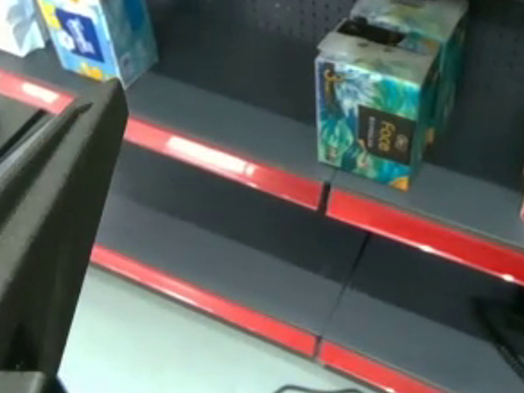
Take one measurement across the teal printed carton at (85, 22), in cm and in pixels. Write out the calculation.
Physical size ~ 15.7 cm
Opposite edges: (50, 31), (145, 7)
Size in pixels = sqrt((145 - 50)**2 + (31 - 7)**2) = 98 px
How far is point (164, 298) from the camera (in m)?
1.200
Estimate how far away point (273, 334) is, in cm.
106.5
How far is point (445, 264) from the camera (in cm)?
111.3
